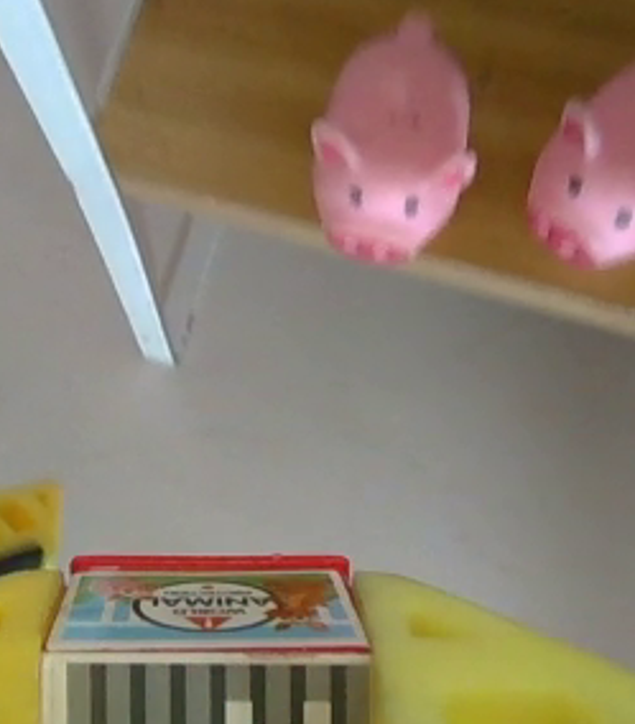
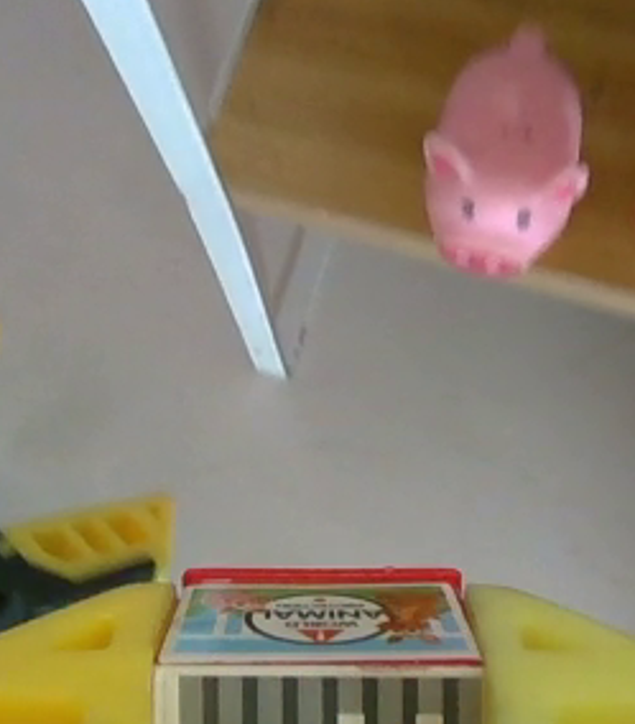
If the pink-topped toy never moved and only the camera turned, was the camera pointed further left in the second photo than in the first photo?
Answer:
Yes.
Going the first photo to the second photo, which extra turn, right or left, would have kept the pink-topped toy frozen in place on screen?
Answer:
Right.
